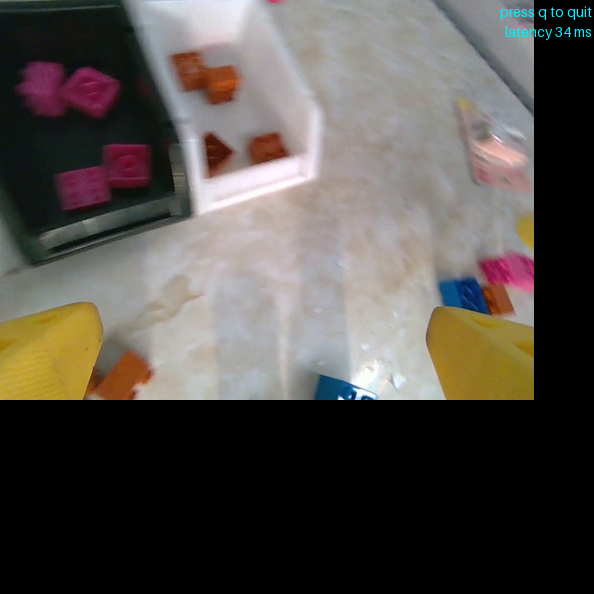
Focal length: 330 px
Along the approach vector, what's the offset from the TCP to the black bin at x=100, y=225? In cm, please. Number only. 13.3
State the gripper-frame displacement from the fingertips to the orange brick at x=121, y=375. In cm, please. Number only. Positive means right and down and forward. -9.3, 12.2, 7.1
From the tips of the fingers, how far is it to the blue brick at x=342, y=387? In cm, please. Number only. 19.1
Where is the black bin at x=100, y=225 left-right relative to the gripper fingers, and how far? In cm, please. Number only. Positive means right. -11.7
